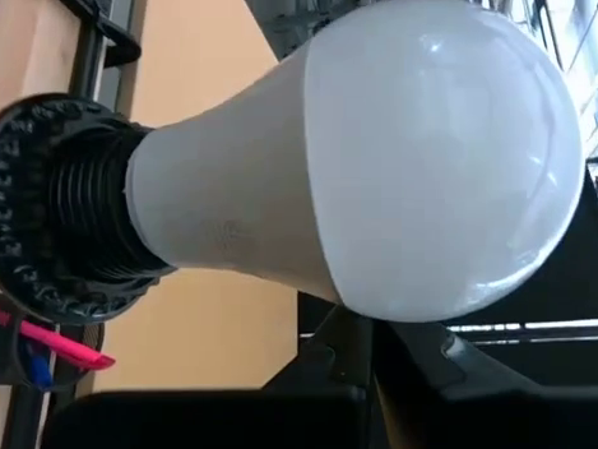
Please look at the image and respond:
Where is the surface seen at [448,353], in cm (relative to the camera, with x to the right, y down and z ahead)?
(2.4, 2.1, 6.5)

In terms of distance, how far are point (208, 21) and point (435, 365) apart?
907mm

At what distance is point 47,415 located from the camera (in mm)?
431

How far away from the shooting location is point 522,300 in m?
1.07

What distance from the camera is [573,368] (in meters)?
0.97

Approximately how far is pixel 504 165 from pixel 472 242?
17mm

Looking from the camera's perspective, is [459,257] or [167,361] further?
[167,361]

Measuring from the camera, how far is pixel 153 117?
2.111 feet

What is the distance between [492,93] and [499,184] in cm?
1.9

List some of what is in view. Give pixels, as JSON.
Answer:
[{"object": "black ribbed socket collar", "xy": [45, 207]}]

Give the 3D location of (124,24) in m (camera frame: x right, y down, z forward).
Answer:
(-0.245, -0.281, 0.594)

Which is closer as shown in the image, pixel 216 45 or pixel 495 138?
pixel 495 138

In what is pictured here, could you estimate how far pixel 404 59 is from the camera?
0.08 metres

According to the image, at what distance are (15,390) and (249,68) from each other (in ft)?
2.70

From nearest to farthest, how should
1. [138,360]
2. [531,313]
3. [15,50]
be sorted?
[15,50] → [138,360] → [531,313]

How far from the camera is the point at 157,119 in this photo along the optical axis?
653 millimetres

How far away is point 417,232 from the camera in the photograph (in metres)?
0.08

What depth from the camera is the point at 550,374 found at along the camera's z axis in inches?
38.49
